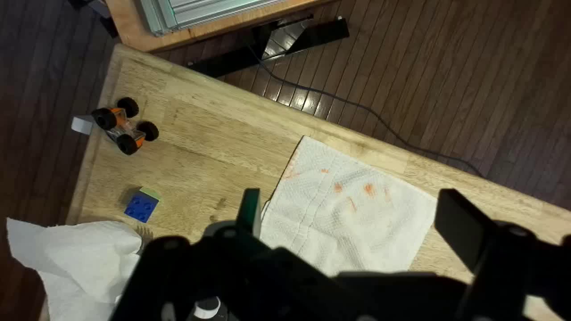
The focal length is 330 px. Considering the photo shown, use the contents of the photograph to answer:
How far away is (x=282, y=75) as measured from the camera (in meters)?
1.282

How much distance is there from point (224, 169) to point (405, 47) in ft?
3.693

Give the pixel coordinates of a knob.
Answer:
[207, 308]

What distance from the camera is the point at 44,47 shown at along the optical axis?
115.0cm

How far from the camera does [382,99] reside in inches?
53.35

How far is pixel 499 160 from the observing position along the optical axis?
4.816 ft

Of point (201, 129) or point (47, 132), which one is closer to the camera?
point (201, 129)

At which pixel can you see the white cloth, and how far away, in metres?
(352,209), 0.525 metres

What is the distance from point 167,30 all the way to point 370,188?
0.385 metres

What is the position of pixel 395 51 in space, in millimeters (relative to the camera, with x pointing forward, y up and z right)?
(1330, 453, 437)

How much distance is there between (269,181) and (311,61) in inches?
35.56

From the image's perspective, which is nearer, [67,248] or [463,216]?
[463,216]

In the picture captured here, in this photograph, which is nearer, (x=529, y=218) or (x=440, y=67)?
(x=529, y=218)

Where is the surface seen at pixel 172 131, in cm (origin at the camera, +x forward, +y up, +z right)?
(47.2, 4.4, -16.6)

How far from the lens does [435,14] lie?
1328 mm

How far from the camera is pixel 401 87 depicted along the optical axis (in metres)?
1.358

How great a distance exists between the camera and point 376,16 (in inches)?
51.05

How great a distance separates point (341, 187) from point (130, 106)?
0.328 meters

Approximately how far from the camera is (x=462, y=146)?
143.4 centimetres
